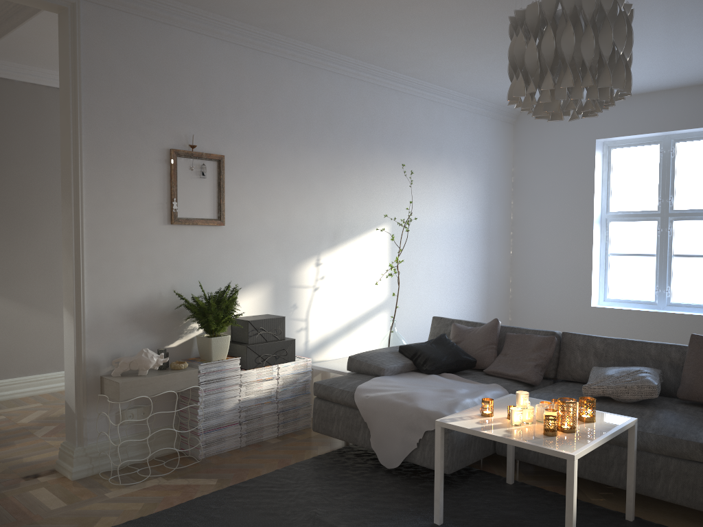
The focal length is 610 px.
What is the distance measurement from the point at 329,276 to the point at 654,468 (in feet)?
8.72

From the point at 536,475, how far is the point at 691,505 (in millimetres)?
839

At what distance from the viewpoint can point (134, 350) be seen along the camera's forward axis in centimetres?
367

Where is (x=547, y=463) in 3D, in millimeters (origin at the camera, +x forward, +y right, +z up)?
(3363, 1083, -1052)

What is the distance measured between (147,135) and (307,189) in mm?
1322

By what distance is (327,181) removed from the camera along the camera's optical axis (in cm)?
478

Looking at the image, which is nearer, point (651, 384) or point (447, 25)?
point (651, 384)

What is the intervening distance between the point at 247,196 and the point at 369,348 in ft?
5.82

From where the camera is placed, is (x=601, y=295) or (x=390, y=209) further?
(x=601, y=295)

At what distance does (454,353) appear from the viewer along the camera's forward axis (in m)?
4.22

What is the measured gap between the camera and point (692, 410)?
330 cm

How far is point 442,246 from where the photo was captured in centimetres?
594

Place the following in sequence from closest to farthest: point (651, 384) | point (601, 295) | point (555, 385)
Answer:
1. point (651, 384)
2. point (555, 385)
3. point (601, 295)

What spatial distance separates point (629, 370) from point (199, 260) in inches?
107

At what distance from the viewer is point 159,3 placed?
11.9 ft

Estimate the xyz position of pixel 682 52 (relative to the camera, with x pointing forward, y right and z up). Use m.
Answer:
(4.60, 2.50, 1.67)

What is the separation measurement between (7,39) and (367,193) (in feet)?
9.51

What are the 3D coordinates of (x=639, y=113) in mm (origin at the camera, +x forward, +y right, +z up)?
(5910, 2796, 1550)

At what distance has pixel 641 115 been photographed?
590cm

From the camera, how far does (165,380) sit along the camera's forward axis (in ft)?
11.4

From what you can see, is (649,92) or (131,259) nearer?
(131,259)

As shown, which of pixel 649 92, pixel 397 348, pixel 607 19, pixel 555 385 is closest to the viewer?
pixel 607 19

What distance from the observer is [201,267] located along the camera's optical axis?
3.99 meters
